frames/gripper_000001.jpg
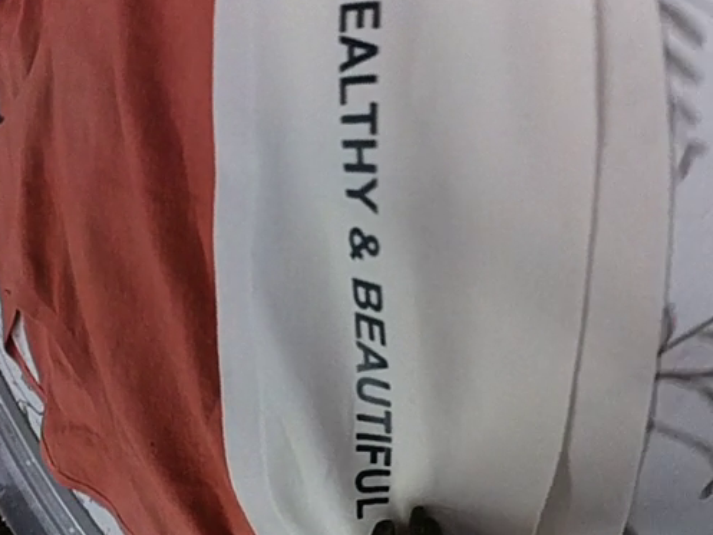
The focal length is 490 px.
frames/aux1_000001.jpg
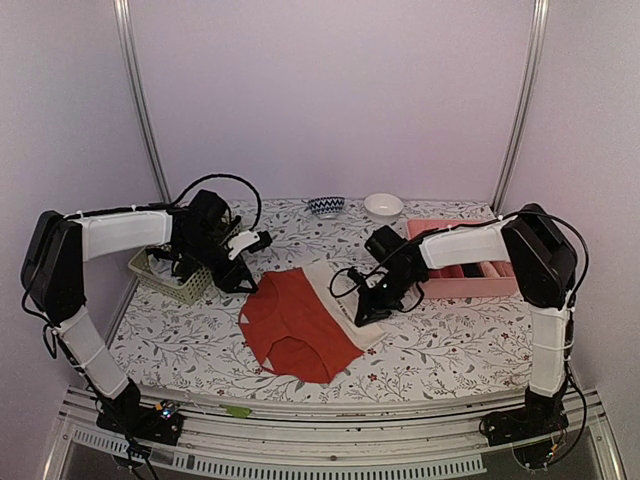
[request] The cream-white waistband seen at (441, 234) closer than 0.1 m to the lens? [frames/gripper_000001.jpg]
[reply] yes
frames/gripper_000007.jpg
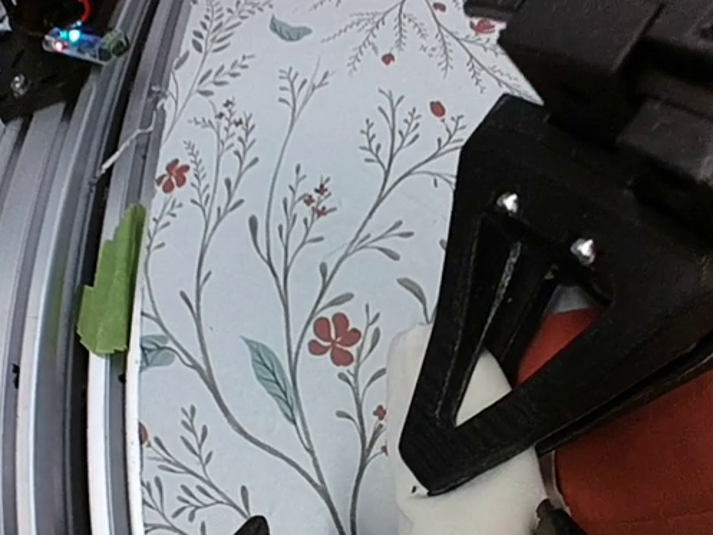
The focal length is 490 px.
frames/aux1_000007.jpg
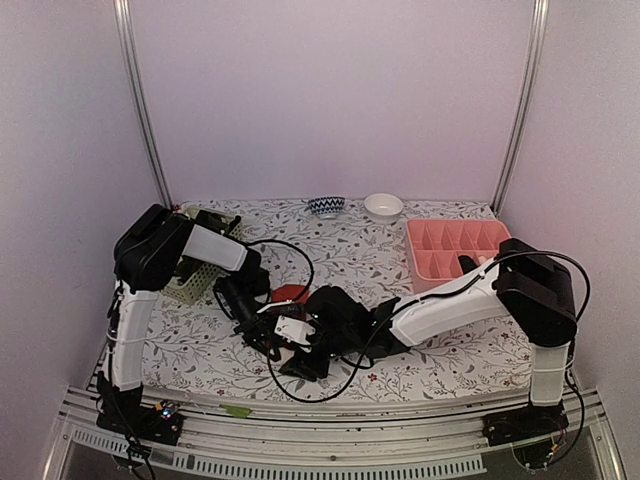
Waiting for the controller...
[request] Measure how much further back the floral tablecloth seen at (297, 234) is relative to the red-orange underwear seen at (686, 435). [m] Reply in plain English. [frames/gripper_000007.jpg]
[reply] Roughly 0.052 m farther from the camera.
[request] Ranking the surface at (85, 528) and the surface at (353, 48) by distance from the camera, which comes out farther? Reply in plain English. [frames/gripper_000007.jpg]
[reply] The surface at (353, 48), I'd say.
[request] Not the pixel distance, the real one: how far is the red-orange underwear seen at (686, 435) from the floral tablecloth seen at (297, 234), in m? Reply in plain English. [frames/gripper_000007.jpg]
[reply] Approximately 0.136 m.
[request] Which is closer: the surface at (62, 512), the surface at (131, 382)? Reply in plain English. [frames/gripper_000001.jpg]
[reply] The closer one is the surface at (131, 382).
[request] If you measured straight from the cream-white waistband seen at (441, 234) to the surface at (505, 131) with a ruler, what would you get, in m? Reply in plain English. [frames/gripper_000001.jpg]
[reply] About 0.019 m apart.
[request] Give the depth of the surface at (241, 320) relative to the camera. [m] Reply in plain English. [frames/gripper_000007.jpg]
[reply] Approximately 0.150 m.
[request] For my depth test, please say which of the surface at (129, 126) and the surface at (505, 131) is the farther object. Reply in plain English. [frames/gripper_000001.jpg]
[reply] The surface at (129, 126), it's more distant.
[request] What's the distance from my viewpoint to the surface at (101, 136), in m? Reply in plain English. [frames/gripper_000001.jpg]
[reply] It's 0.126 m away.
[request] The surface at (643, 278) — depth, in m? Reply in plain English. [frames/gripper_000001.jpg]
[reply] I'd say 0.059 m.
